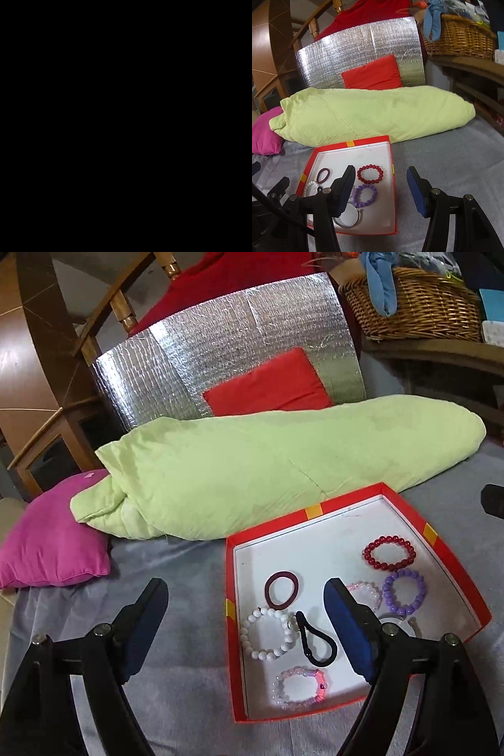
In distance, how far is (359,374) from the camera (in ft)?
2.548

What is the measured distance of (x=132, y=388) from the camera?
77.2 centimetres

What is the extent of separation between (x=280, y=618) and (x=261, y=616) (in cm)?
2.5

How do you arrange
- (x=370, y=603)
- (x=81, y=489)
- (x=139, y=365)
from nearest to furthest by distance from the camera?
(x=370, y=603), (x=81, y=489), (x=139, y=365)

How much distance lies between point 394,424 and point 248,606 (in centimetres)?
37.3

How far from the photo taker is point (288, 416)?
40.7cm

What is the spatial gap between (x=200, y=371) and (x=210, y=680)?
0.912 meters

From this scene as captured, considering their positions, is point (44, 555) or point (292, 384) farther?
point (292, 384)

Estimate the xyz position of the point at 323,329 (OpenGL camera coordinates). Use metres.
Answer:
(0.271, 0.662, -0.688)

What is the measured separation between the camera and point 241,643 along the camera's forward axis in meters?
0.236

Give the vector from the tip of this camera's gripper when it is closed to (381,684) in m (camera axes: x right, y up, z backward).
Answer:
(0.042, -0.007, 0.083)

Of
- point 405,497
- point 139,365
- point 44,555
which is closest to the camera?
point 405,497

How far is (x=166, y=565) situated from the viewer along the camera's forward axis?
0.418 m

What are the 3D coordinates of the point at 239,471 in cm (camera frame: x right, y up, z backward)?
(-1.8, 4.8, -34.7)

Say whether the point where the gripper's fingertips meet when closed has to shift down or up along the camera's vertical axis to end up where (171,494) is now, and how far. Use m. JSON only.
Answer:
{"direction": "up", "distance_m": 0.057}

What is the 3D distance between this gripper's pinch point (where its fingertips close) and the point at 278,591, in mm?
169

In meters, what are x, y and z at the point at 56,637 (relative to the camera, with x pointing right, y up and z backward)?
(-0.433, -0.287, -0.327)

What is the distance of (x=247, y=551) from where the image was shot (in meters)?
0.358

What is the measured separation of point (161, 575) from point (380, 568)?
14.16 inches

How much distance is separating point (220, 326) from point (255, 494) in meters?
0.726

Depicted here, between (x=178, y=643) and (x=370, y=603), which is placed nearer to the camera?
(x=370, y=603)

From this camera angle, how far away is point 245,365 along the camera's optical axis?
0.782 m

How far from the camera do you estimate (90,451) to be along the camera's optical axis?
2.305 ft

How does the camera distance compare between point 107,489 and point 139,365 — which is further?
point 139,365

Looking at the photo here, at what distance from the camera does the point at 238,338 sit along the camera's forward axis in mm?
721

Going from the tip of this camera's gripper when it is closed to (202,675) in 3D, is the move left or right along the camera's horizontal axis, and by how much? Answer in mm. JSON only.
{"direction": "left", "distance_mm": 51}

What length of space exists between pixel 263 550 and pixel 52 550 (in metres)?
0.454
